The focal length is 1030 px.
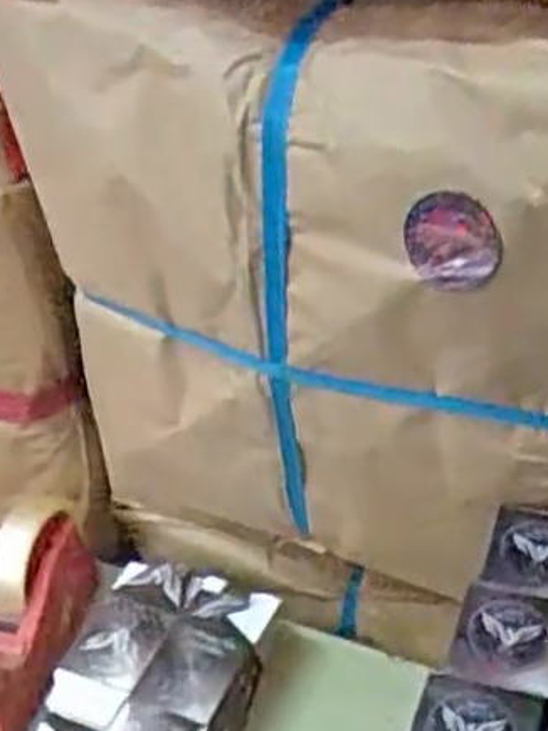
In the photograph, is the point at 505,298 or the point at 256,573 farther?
the point at 256,573

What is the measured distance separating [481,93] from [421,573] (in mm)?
326

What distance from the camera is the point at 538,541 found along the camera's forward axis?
56.8cm

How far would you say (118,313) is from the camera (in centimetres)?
66.1

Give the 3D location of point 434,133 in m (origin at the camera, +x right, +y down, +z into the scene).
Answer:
(0.074, -0.107, 0.473)

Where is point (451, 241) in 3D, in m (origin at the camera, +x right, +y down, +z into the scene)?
(0.085, -0.059, 0.488)

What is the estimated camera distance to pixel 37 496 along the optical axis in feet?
2.69

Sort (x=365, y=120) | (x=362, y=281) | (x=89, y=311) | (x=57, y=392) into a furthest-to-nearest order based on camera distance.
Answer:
(x=57, y=392)
(x=89, y=311)
(x=362, y=281)
(x=365, y=120)

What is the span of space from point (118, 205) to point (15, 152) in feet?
0.28

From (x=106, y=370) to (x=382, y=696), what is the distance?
29.9cm

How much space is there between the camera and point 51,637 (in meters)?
0.78

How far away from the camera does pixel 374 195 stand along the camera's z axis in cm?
50.5

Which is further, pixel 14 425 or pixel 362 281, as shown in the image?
pixel 14 425

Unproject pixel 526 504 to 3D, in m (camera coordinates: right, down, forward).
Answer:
(0.147, 0.081, 0.586)

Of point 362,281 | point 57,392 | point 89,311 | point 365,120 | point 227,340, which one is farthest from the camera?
point 57,392

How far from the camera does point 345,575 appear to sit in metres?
0.77

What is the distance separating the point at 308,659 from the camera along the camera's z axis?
2.554 feet

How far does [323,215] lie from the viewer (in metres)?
0.53

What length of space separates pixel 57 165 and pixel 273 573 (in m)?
0.35

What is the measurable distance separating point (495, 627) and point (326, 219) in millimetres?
229

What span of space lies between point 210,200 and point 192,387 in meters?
0.14

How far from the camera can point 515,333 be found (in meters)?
0.51

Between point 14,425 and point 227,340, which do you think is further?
point 14,425
